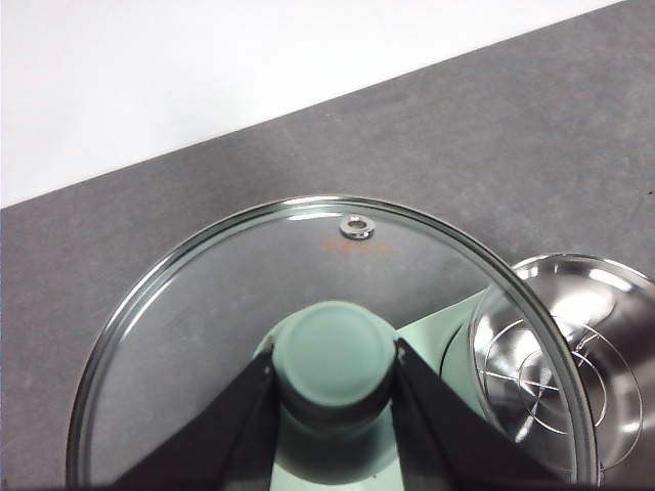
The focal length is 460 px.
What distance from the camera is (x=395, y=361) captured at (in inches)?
4.21

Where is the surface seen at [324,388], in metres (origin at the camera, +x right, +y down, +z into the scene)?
(-0.002, 0.032, 0.103)

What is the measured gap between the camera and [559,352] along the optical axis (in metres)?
0.16

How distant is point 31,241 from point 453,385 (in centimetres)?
43.2

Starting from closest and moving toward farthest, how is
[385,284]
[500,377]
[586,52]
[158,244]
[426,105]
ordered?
1. [385,284]
2. [500,377]
3. [158,244]
4. [426,105]
5. [586,52]

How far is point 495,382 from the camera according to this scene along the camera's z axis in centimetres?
33.5

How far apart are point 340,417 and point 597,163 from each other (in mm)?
553

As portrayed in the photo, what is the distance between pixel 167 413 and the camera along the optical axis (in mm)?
146

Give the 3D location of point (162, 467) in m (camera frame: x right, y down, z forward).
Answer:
(-0.026, 0.034, 0.071)

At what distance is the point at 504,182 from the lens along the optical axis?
0.53m

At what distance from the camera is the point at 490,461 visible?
0.231 feet

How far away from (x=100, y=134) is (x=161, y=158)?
7.1 centimetres

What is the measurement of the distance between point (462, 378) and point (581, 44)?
0.57 meters

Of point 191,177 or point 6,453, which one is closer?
point 6,453

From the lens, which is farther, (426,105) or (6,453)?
(426,105)

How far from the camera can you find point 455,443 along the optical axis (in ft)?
0.25

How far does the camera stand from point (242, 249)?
0.571 ft
